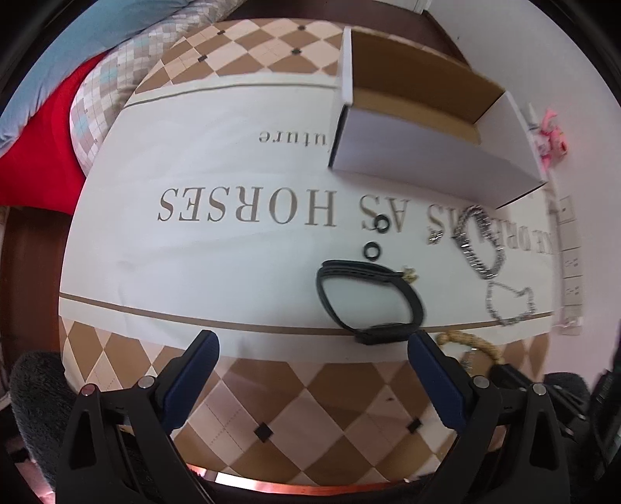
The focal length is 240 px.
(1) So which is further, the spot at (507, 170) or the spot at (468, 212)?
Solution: The spot at (468, 212).
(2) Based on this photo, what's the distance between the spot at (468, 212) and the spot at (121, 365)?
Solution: 13.1 in.
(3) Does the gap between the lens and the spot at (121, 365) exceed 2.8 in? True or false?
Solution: True.
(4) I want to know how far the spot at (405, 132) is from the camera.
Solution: 4.7 in.
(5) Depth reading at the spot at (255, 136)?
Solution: 6.9 in.
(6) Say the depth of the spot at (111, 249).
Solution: 6.0 in.
